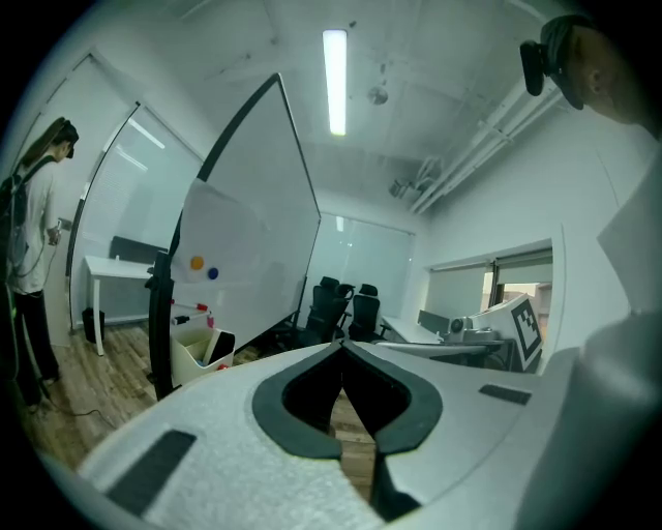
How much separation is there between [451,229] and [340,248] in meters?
1.911

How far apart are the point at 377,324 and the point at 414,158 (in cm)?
305.6

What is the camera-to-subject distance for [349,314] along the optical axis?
2321 mm

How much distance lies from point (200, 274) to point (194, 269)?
22mm

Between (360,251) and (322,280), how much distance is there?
86.8 cm

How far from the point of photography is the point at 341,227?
2.882 meters

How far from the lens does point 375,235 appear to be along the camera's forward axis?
9.304 ft

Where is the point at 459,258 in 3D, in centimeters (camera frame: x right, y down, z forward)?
(173.5, -9.1, 184.2)

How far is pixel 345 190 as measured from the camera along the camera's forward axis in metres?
2.970

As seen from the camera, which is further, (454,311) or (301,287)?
(454,311)

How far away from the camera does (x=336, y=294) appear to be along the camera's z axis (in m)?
1.637

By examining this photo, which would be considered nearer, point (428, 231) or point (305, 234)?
point (305, 234)

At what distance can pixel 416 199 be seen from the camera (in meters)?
2.705

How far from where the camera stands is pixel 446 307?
198.4 centimetres

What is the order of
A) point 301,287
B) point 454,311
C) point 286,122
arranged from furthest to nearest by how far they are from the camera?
point 454,311, point 301,287, point 286,122

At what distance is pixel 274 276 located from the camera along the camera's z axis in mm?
735

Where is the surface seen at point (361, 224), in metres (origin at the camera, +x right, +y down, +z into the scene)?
(0.498, -0.770, 2.876)

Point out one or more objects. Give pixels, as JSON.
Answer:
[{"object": "box", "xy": [199, 355]}]
